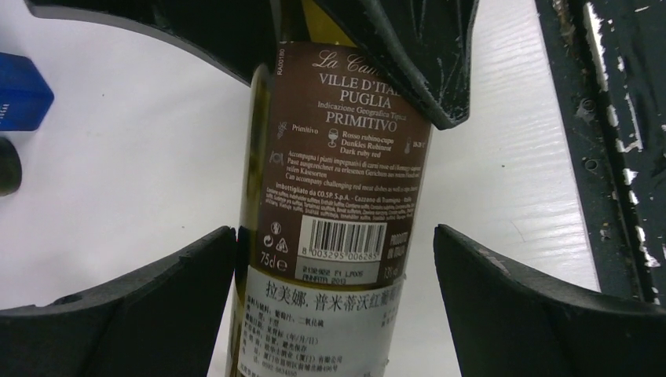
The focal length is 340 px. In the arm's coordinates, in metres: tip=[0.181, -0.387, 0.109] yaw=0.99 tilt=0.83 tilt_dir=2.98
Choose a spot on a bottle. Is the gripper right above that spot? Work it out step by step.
Bottle: at (338, 139)
Where the gripper would land: (334, 231)
Gap right in the picture ≈ 0.018 m
Gap up in the picture ≈ 0.040 m
Picture right, in the arm's axes = (cos(yaw), sin(yaw)) = (cos(0.99), sin(0.99)) = (0.549, 0.836)
Picture up, in the arm's axes = (-sin(yaw), cos(yaw)) = (-0.836, 0.549)
Move = gap right · picture right + gap up · picture up = 0.018 · (0.549, 0.836) + 0.040 · (-0.836, 0.549) = (-0.024, 0.037) m
Target = tip + move = (0.181, -0.387) + (-0.024, 0.037) = (0.157, -0.350) m
Distance to move = √((-0.024)² + 0.037²) = 0.044 m
Lined up (within 0.02 m)? 0.044 ≥ 0.02, so no
